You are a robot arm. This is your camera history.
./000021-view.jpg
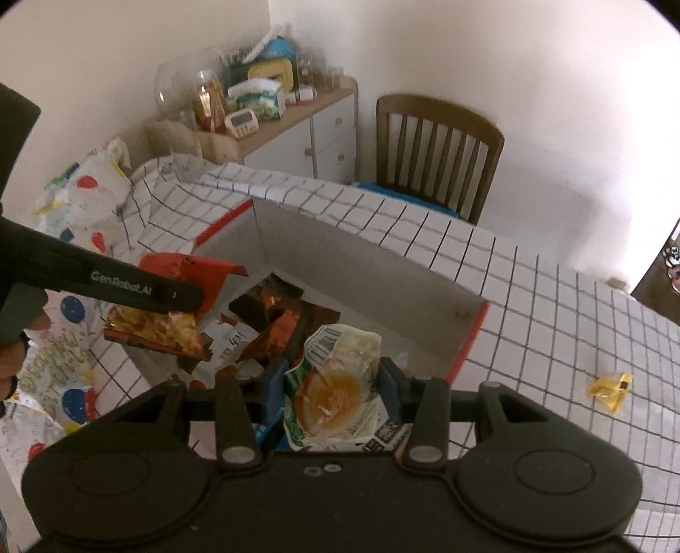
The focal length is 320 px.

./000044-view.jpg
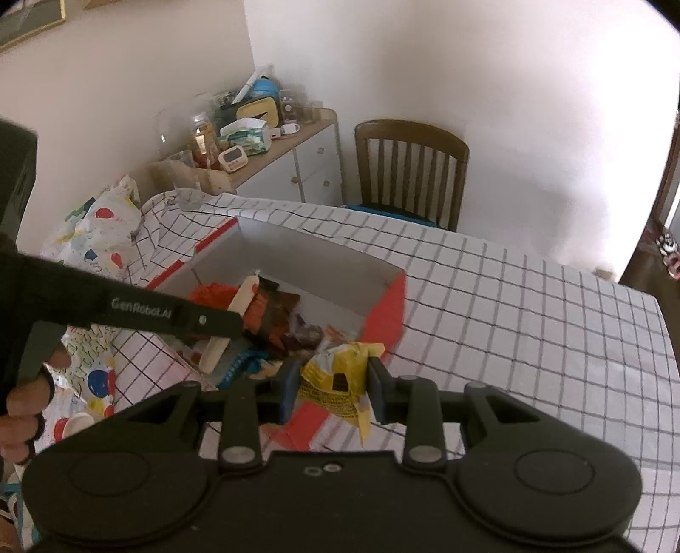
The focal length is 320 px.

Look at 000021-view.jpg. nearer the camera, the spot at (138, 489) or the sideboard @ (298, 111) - the spot at (138, 489)
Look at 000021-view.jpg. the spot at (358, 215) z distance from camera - 471 mm
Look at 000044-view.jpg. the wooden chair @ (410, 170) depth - 1067 mm
